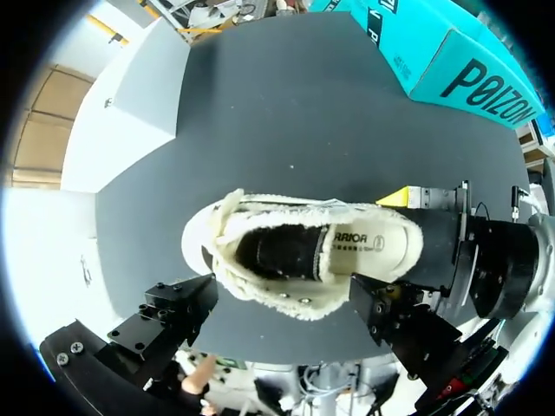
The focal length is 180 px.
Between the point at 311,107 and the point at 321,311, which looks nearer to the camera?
the point at 321,311

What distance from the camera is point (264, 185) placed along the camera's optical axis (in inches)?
8.77

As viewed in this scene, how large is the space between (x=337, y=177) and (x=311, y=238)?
96mm

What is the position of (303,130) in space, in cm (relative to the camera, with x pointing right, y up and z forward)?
(2.7, 10.6, 21.6)

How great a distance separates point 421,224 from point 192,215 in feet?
1.018

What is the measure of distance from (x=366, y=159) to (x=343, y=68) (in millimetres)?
158

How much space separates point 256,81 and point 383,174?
230 mm

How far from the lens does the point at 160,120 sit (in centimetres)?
21.3

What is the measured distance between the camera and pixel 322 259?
0.448ft

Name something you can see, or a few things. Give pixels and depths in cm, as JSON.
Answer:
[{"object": "shoe", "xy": [303, 255], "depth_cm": 14.5}]

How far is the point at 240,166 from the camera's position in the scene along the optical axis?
23.0 centimetres

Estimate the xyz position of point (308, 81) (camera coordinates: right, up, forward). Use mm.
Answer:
(38, 193, 215)

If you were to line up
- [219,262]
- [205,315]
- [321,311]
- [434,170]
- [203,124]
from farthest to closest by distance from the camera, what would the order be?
[203,124], [434,170], [219,262], [321,311], [205,315]

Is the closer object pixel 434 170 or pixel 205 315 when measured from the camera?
pixel 205 315

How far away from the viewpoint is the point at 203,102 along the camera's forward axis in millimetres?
248

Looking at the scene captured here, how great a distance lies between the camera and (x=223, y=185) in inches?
9.19

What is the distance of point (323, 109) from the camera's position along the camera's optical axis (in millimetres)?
211

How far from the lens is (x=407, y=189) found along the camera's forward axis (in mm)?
144
